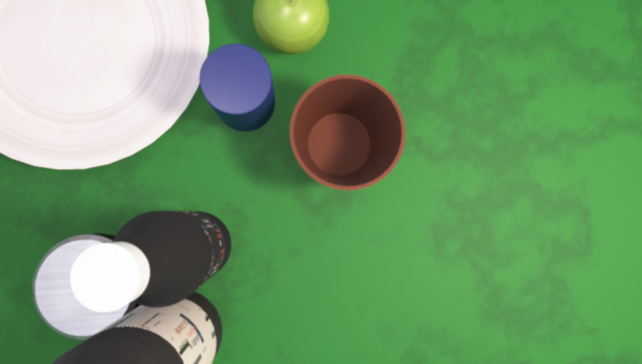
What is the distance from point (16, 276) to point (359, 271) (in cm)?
30.0

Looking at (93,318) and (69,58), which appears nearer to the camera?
(93,318)

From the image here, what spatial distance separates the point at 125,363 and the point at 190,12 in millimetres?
311

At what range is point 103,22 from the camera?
46.4cm

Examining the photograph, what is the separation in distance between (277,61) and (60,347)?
12.42 inches

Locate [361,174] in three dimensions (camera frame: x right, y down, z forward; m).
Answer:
(0.034, -0.006, 0.441)

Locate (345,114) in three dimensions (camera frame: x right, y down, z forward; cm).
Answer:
(2.2, -6.2, 47.3)

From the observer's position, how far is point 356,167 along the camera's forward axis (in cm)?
47.0

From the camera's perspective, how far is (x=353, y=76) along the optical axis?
40.2cm

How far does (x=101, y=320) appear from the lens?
42.0cm

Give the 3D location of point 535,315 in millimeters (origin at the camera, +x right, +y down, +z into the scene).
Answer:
(196, 122, 476)

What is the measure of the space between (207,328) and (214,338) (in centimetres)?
2.0

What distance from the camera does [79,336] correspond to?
1.372ft

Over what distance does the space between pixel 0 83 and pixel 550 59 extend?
1.636 feet

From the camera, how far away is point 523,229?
0.480 m

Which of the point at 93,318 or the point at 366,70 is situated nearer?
the point at 93,318

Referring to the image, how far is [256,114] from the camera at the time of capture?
41.0 cm

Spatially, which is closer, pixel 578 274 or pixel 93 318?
pixel 93 318

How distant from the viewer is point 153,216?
316 mm

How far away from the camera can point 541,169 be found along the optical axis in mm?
484
